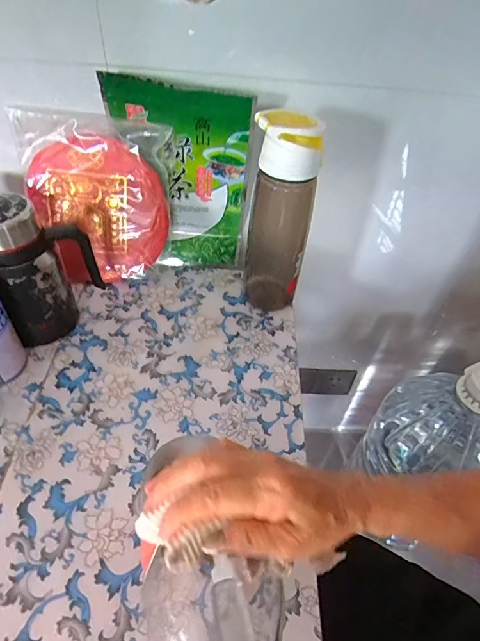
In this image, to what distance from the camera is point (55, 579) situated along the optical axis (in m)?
0.342

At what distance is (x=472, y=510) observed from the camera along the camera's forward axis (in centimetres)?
29.5

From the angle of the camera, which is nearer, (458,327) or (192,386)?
(192,386)

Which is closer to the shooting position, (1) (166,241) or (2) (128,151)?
(2) (128,151)

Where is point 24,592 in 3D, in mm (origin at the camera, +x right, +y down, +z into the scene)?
(-174, 219, 335)

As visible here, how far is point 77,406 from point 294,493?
0.949ft

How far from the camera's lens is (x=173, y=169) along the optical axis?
1.791 feet

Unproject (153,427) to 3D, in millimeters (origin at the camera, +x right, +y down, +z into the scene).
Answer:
(-92, 114, 442)

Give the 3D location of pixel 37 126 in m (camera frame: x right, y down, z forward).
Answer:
(-0.242, -0.232, 0.496)

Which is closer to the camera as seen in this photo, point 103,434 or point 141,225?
point 103,434

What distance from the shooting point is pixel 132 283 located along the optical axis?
0.591 metres

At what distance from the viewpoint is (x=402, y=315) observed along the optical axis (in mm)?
739

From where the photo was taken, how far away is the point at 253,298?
0.577 metres

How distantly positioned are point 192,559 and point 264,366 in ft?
0.939

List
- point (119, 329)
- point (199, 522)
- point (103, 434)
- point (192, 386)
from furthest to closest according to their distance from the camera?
1. point (119, 329)
2. point (192, 386)
3. point (103, 434)
4. point (199, 522)

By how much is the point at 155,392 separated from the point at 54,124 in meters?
0.336

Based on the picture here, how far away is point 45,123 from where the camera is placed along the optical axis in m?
0.490

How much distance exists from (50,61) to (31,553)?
1.614 ft

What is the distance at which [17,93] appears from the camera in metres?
0.478

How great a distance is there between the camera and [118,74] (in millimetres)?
455

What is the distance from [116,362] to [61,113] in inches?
11.73

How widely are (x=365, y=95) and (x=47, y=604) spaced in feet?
1.948

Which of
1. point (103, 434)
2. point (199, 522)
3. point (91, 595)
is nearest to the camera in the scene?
point (199, 522)
